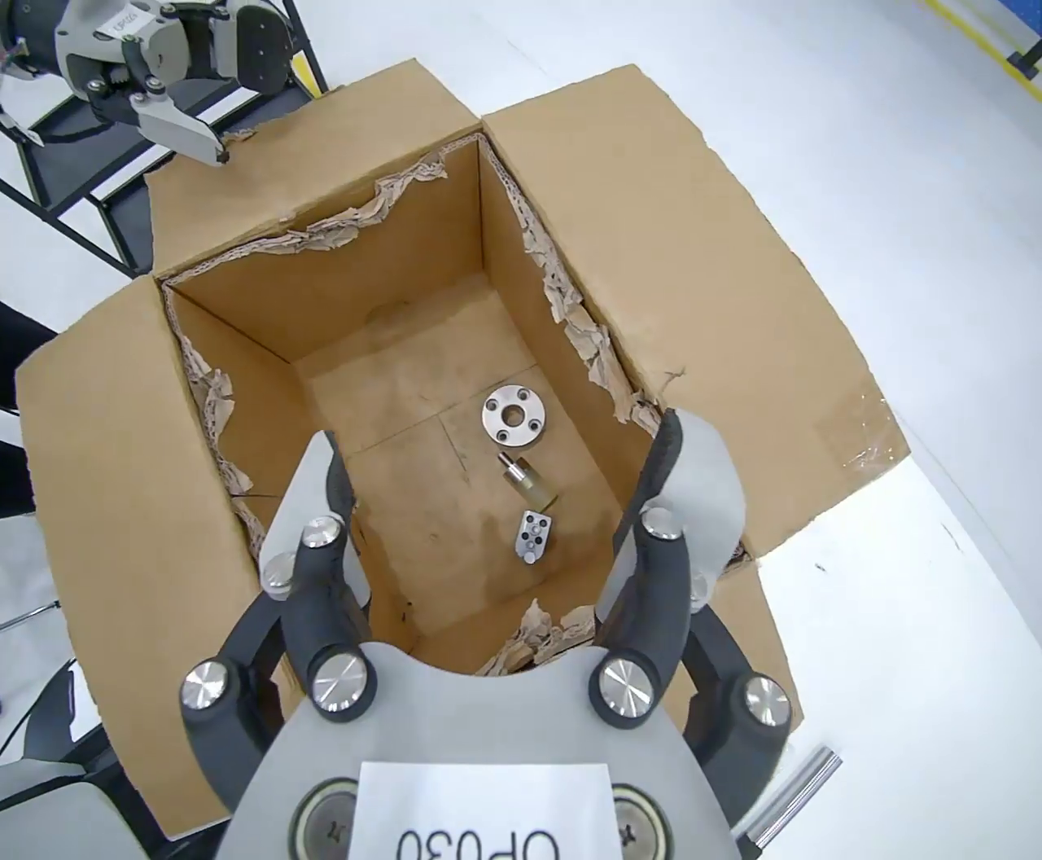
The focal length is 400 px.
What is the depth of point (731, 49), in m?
1.29
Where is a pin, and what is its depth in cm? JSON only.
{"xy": [525, 480], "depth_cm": 34.3}
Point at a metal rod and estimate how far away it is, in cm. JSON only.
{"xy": [795, 793], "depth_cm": 30.0}
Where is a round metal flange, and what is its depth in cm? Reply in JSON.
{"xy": [513, 414], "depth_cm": 36.1}
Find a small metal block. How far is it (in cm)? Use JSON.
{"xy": [535, 538], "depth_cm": 33.1}
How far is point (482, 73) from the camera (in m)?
1.29
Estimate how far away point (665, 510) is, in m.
0.08
